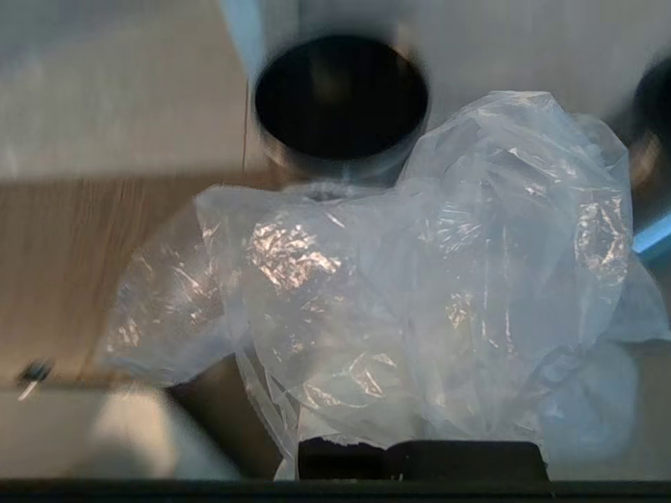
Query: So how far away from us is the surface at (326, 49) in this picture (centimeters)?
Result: 55.4 centimeters
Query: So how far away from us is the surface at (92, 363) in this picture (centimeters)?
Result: 73.3 centimeters
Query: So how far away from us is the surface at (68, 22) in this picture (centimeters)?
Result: 96.4 centimeters
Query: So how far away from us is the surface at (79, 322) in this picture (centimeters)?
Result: 75.6 centimeters
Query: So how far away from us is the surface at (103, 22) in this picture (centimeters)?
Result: 95.8 centimeters
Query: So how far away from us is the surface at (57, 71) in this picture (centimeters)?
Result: 92.3 centimeters
